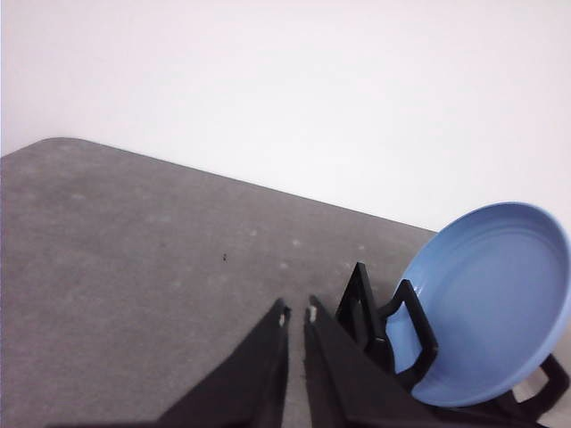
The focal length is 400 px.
What depth would a depth sensor at the camera report for point [399, 337]? No need to be exact.
0.42m.

At what distance from the camera does point [255, 109] appear? No need to be exact.
0.71m.

Estimate, in the real 3D scene, the distance from point [131, 151] to point [144, 203]. No need to be exact.
0.22m.

Range to point [516, 129]? No need to be exact.
0.71m.

